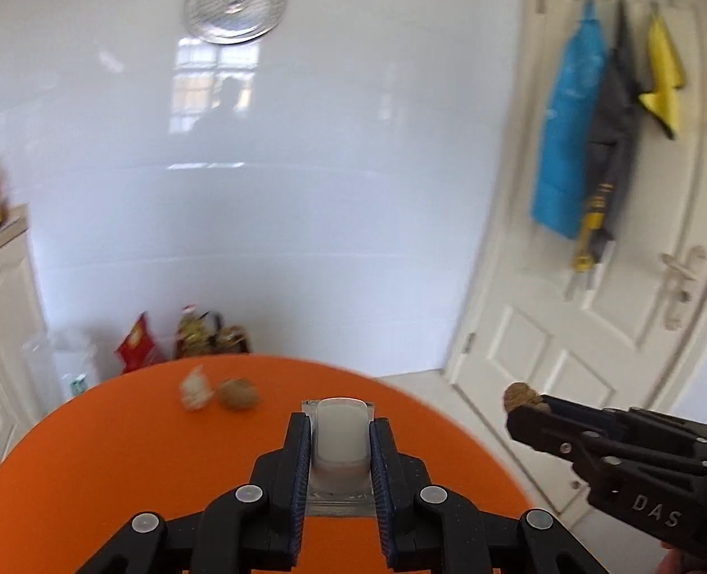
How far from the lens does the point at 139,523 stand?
5.1 cm

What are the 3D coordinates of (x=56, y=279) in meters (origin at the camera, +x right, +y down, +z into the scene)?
(-0.886, -0.055, 0.778)

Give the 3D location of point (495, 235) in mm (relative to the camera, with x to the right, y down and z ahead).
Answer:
(490, -187, 1139)

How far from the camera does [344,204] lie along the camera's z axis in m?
0.954

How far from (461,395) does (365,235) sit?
2.486ft

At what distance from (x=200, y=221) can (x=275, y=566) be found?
923mm

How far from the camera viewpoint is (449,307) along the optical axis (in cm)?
124.5

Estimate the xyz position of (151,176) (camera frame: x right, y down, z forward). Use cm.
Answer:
(-50.4, -29.7, 76.0)

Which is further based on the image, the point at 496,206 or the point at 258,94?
the point at 496,206

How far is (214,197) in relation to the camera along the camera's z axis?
0.841 metres

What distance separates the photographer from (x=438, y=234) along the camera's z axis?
1080 mm

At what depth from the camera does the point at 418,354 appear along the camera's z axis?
132.2 cm

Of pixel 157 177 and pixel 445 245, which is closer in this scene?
pixel 157 177

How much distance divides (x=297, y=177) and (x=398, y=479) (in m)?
0.885

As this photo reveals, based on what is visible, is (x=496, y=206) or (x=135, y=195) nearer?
(x=135, y=195)

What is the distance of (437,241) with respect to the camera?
1.090m

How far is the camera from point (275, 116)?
786 millimetres

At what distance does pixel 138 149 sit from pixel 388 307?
897 mm

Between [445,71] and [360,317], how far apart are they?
2.680 ft

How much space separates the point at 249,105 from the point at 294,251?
1.395ft

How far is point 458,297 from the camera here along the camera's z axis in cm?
123.2
